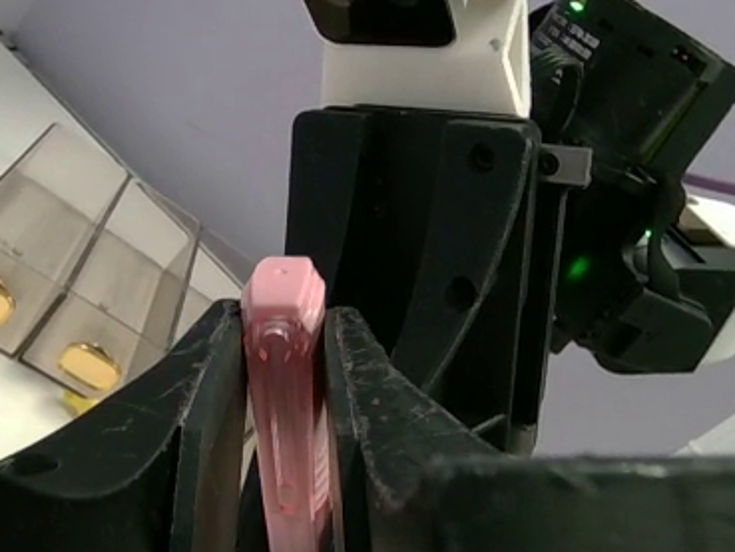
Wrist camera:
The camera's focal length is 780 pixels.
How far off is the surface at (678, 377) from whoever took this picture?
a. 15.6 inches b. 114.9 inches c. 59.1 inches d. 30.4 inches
d
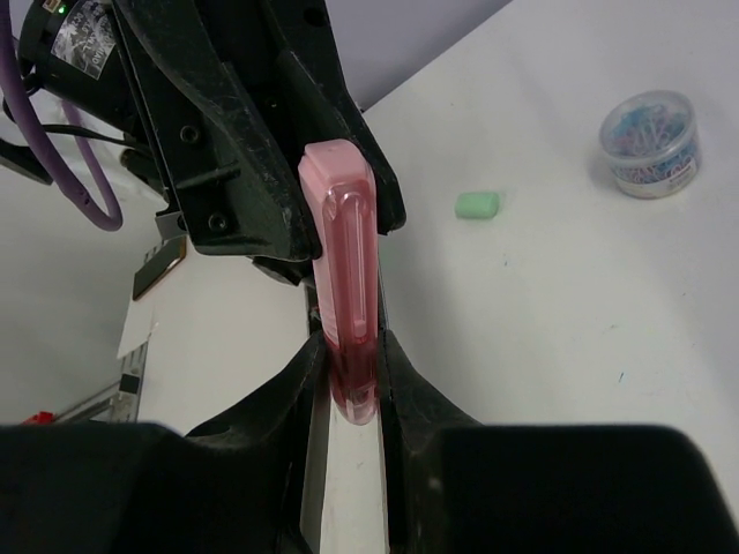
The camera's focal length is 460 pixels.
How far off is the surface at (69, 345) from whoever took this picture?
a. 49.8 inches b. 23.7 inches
a
